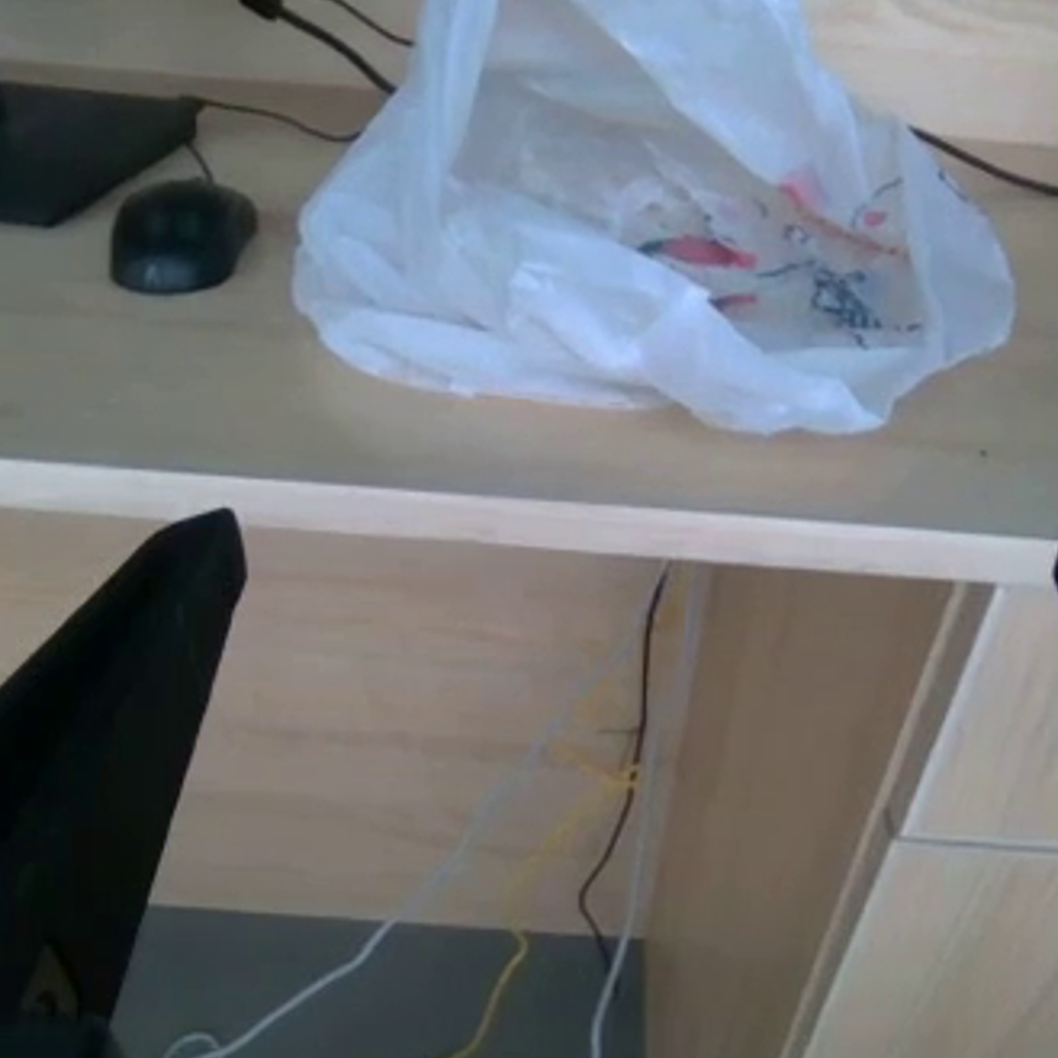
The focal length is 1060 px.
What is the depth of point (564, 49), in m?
0.53
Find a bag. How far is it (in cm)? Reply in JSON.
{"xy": [750, 281], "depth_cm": 48.8}
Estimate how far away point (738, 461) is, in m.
0.36
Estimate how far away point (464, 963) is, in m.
1.23
